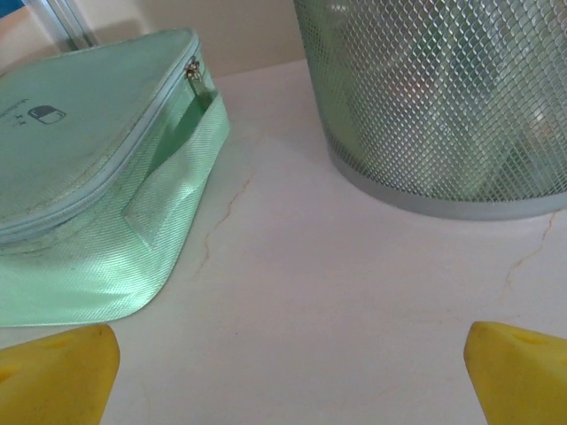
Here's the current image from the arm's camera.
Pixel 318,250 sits 22.0 cm from the camera.
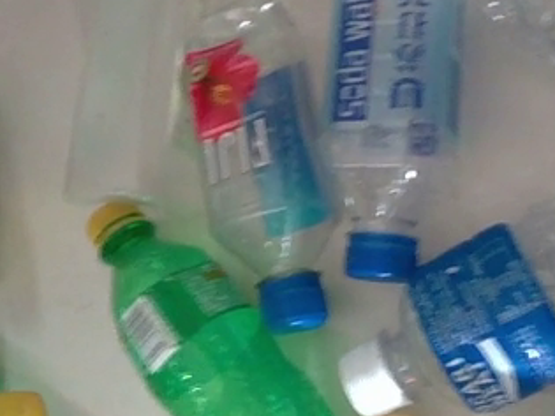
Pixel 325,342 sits 33.5 cm from the camera.
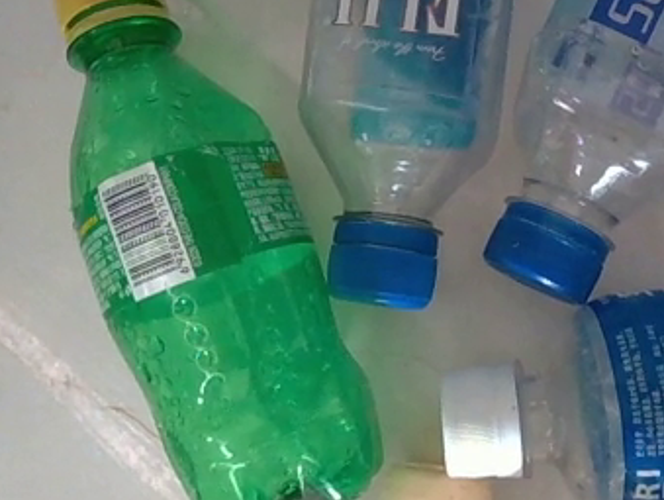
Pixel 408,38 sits 19.8 cm from the camera.
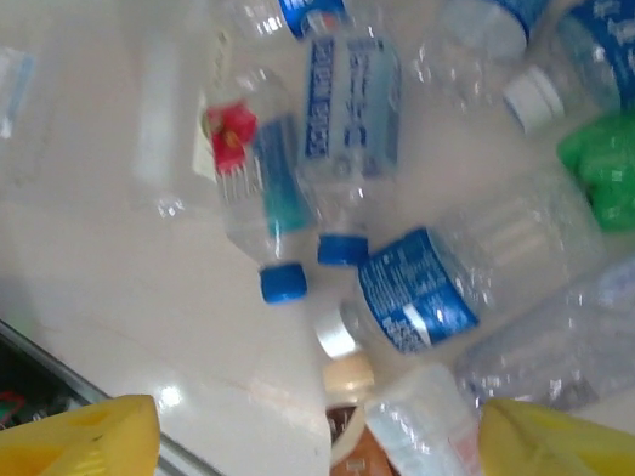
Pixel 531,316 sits 24.5 cm from the camera.
